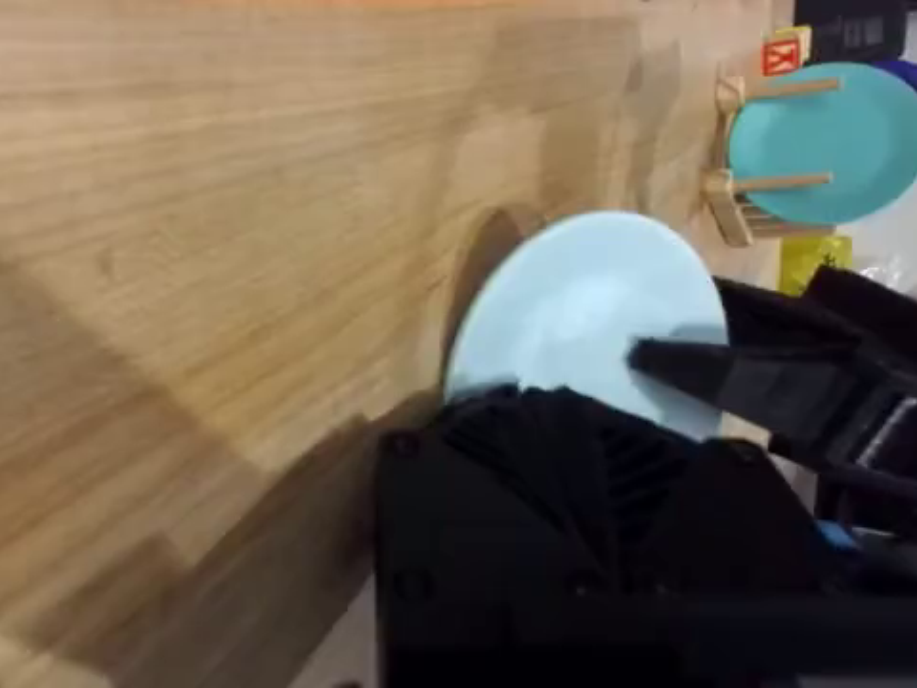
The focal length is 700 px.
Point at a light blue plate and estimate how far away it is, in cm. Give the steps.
Pixel: (853, 132)
Edges: (830, 64), (830, 222)
Size in pixels = 222 - 64 = 158 px
True size ~ 11.1 cm
Distance = focal length * true size / size in pixels = 700 * 11.1 / 158 = 49.2 cm
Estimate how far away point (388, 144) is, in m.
0.17
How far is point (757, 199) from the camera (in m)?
0.48
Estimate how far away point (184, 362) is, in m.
0.12
